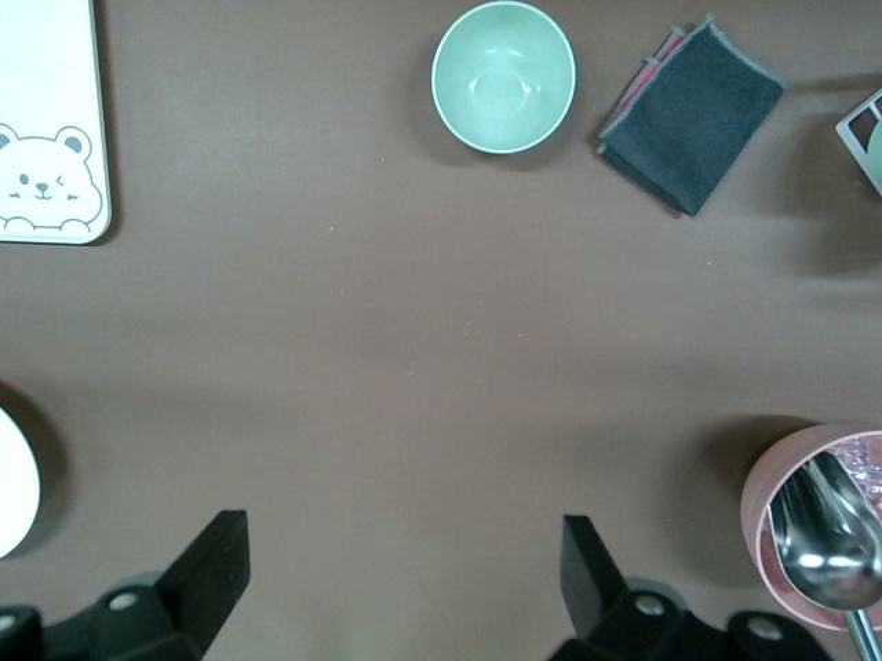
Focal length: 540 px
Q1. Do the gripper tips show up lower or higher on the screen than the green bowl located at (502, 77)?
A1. In the photo, the gripper tips appear lower than the green bowl located at (502, 77).

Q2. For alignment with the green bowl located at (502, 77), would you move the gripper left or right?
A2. For the green bowl, it's right.

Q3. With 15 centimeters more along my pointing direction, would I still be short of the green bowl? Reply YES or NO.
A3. YES

